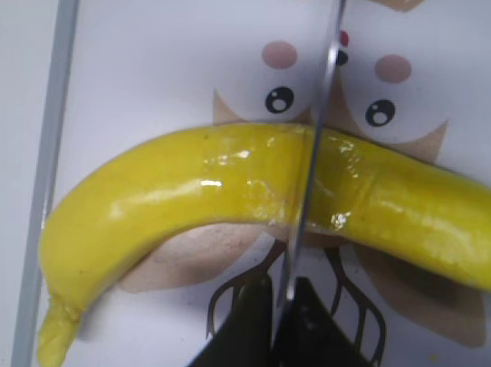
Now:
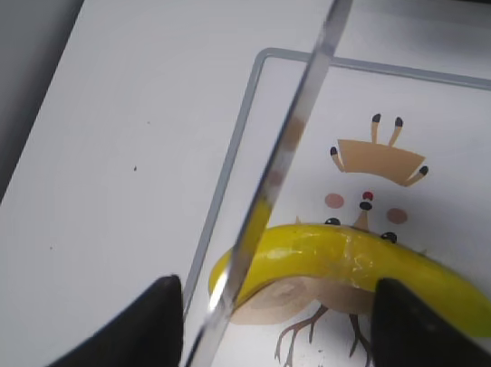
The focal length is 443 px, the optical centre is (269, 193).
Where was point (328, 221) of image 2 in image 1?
[272, 95]
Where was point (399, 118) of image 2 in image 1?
out of view
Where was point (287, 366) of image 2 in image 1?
hidden
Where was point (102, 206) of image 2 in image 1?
out of view
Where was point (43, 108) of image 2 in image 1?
out of view
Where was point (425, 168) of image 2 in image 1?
out of view
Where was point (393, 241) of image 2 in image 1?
[390, 117]
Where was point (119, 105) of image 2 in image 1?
out of view
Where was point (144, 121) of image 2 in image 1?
out of view
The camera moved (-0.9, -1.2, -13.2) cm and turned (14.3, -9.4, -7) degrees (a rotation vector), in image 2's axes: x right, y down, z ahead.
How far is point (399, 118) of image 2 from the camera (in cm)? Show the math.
Same point in image 1: out of view, so can't triangulate
Depth by eye ≈ 29.8 cm
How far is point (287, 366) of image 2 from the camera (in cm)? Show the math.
Same point in image 1: hidden, so can't triangulate
Depth by eye ≈ 28.5 cm
